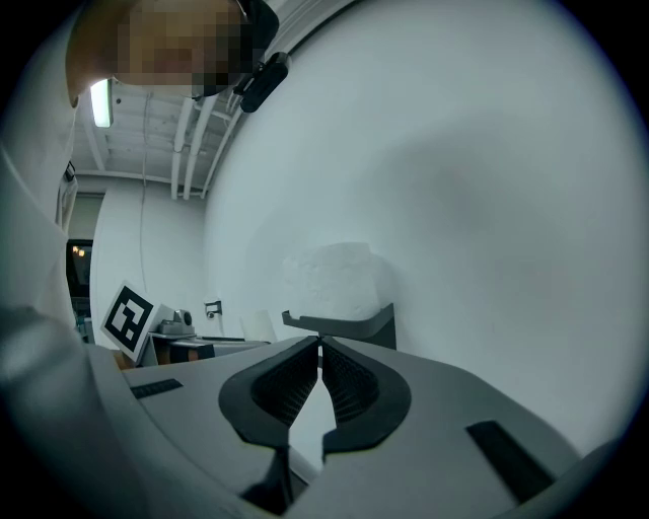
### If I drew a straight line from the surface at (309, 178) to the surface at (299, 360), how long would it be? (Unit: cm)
approximately 37.1 cm

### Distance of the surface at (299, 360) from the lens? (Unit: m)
approximately 0.077 m

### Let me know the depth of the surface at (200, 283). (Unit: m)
approximately 1.586 m

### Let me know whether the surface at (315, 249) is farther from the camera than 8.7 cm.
yes

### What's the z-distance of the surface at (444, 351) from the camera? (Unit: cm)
approximately 16.0 cm

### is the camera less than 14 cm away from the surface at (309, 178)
no

